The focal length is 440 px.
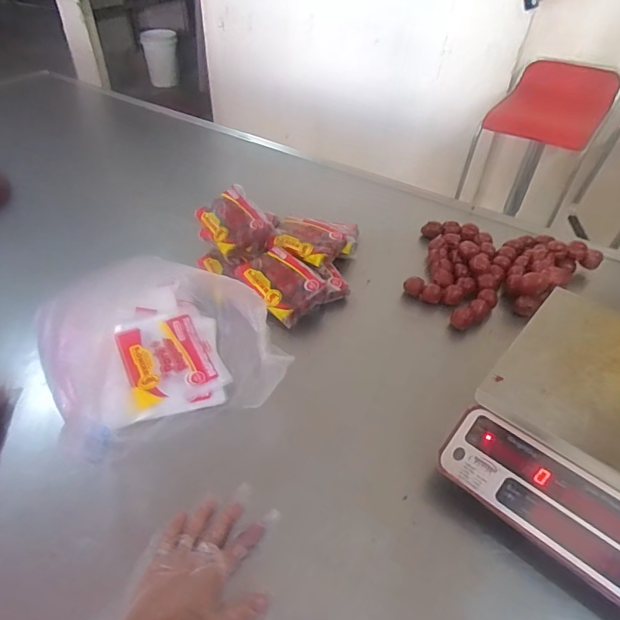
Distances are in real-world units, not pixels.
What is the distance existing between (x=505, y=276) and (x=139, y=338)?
2.105ft

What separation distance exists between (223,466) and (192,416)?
0.250ft

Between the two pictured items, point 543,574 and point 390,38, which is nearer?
point 543,574

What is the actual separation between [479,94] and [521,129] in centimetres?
48.5

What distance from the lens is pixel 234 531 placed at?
497mm

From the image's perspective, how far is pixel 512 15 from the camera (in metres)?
1.816

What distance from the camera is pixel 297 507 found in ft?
1.750

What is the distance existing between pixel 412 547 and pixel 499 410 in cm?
18.1

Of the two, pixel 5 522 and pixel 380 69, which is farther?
pixel 380 69

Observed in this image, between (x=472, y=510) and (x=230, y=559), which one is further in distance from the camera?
(x=472, y=510)

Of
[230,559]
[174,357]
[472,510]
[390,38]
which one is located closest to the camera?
[230,559]

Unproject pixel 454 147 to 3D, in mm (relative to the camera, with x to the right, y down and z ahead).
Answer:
(701, -801, 2245)

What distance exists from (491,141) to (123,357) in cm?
201.4

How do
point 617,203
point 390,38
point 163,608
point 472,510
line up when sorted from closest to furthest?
point 163,608 → point 472,510 → point 617,203 → point 390,38

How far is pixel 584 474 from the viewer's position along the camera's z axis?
0.480m

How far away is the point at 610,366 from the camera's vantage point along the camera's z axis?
562 millimetres

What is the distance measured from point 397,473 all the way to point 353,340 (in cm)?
24.9

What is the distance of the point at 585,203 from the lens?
1880mm

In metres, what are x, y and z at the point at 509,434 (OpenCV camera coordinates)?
(0.217, 0.137, 0.511)

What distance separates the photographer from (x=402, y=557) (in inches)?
19.63

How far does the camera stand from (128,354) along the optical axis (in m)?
0.631

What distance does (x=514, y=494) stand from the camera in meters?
0.498

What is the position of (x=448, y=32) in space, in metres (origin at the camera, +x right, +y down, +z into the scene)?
(0.603, -1.230, 2.012)
